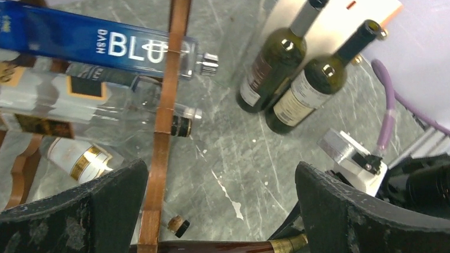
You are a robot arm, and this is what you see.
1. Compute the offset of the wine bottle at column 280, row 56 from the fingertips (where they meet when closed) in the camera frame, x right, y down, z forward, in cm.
(8.8, -14.6, 26.9)
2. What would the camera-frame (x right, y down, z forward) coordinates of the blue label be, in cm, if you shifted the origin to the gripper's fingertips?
(-24.8, -14.8, 16.0)
